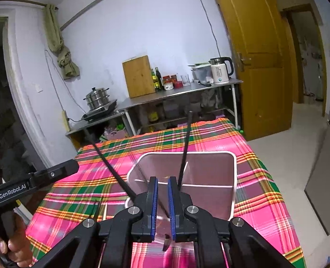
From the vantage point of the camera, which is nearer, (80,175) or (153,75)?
(80,175)

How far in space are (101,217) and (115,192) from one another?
0.083m

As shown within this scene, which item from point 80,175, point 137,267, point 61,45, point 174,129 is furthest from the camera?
point 61,45

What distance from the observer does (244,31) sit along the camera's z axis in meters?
1.008

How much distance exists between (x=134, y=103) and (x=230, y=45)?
51.95 inches

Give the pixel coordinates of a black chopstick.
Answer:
(185,151)

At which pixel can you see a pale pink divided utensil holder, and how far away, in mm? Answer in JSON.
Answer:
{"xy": [234, 170], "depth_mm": 159}

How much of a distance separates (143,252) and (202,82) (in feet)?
4.802

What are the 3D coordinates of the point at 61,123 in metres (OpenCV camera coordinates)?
(-1.086, -0.130, 1.269)

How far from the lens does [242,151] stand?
37.1 centimetres

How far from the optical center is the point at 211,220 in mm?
67

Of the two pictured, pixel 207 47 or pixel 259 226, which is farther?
pixel 207 47

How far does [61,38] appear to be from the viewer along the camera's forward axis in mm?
1143

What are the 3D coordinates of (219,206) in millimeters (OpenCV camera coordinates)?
(76, 98, 174)

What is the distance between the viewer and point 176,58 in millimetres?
1485

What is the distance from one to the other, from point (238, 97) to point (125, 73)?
126.4 cm

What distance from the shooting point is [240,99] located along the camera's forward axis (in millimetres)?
1359

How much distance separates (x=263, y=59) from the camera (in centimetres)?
111.5

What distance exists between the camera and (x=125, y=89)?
1640mm
